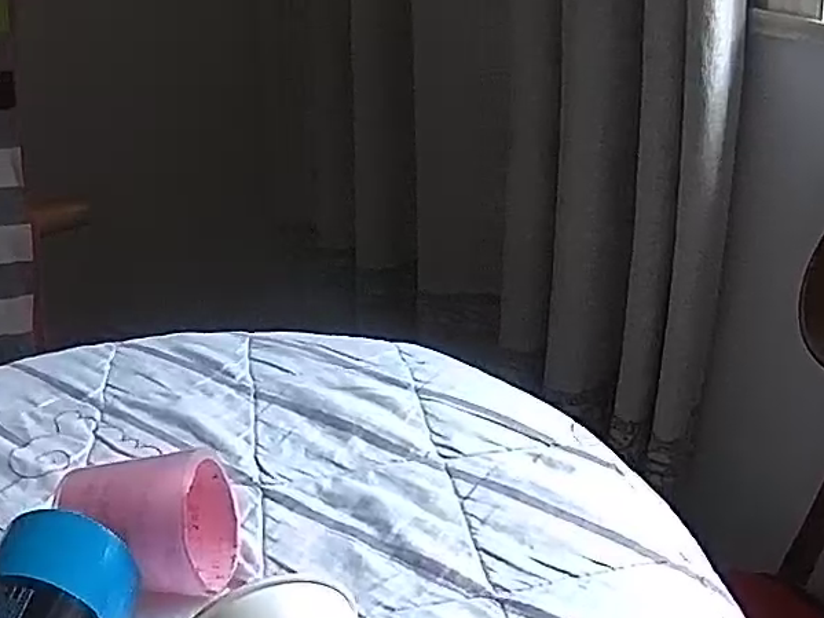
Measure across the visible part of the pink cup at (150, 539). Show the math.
Physical span ≈ 5.6 cm
Edge pixels: (139, 458), (158, 590)
Span in pixels = √((158 − 139)² + (590 − 458)²) = 133 px
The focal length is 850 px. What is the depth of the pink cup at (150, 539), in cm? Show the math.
Depth = focal length × physical span ÷ span in pixels = 850 × 5.6 ÷ 133 = 35.8 cm
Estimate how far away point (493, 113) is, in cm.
100.8
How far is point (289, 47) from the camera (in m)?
1.34
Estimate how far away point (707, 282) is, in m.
0.80
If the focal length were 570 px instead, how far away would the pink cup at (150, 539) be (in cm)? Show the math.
Depth = focal length × physical span ÷ span in pixels = 570 × 5.6 ÷ 133 = 24.0 cm
